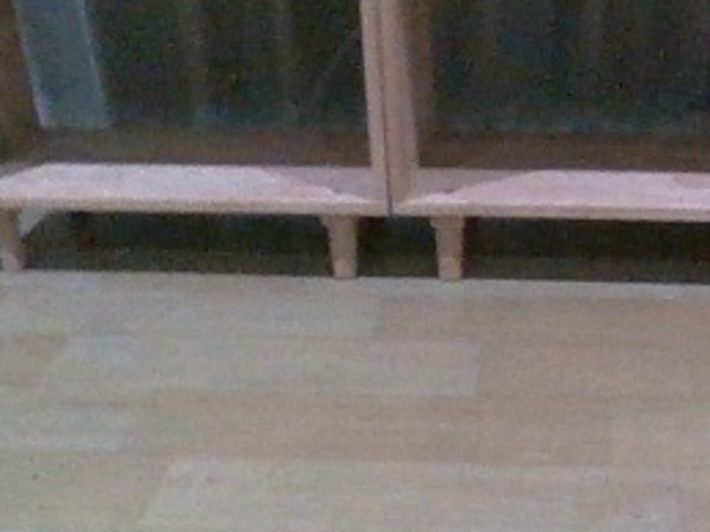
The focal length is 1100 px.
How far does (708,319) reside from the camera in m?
1.255

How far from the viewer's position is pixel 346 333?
1286 millimetres

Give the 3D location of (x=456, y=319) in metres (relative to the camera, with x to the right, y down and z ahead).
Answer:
(0.121, 0.064, 1.299)

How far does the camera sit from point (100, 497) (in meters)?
1.011

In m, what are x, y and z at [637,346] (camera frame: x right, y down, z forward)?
(0.319, 0.090, 1.210)

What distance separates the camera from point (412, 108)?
1.420 metres

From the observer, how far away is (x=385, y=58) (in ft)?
4.201

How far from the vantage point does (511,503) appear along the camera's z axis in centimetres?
95.4

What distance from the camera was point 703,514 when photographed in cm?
91.6

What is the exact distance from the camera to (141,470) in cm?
105.0

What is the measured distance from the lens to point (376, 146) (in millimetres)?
1342

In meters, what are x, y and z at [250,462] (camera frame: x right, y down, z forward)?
(-0.098, 0.187, 1.048)
